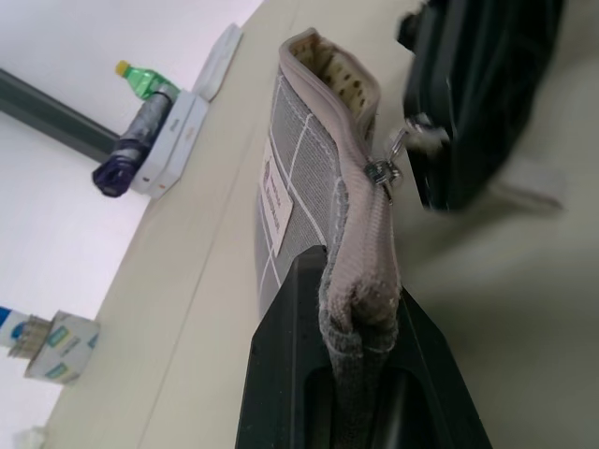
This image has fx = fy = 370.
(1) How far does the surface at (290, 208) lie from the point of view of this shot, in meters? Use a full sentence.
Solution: The surface at (290, 208) sits 0.133 meters from the camera.
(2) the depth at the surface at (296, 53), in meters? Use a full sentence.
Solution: The surface at (296, 53) is at a depth of 0.145 meters.
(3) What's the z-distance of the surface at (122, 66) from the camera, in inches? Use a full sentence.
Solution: The surface at (122, 66) lies at roughly 25.7 inches from the camera.
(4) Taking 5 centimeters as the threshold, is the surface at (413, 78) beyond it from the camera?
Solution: yes
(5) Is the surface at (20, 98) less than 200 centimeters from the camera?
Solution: yes
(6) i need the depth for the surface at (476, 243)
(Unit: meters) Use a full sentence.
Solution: From the lens, the surface at (476, 243) is about 0.115 meters away.
